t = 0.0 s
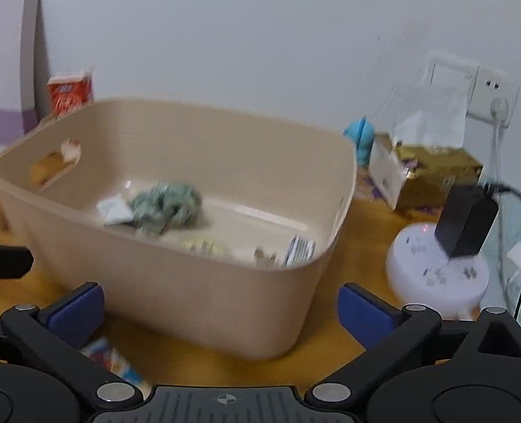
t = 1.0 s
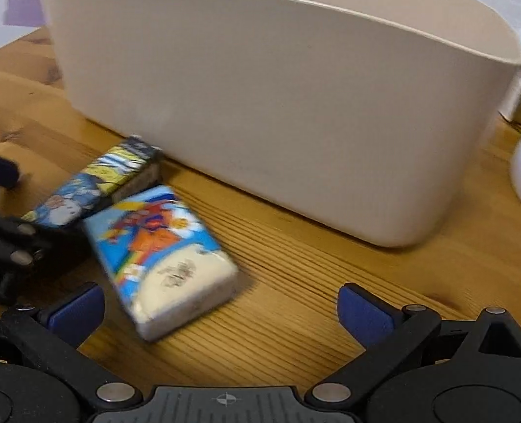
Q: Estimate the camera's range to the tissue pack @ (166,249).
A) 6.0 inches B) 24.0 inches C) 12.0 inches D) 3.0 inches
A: A
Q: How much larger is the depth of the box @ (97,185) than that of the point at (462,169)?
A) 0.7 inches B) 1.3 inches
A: B
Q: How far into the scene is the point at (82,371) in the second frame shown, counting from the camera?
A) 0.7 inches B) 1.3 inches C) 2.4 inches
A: C
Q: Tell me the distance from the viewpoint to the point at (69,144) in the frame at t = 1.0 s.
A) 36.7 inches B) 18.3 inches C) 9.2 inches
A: C
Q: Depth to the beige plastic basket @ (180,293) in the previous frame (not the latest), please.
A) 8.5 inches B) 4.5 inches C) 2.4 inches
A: A
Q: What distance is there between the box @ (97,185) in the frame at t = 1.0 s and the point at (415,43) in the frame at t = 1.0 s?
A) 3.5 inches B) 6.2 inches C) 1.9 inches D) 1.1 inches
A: B
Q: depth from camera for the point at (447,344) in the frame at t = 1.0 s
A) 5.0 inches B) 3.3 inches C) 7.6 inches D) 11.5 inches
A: B
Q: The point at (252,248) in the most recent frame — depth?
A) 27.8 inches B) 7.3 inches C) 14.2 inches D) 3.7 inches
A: B
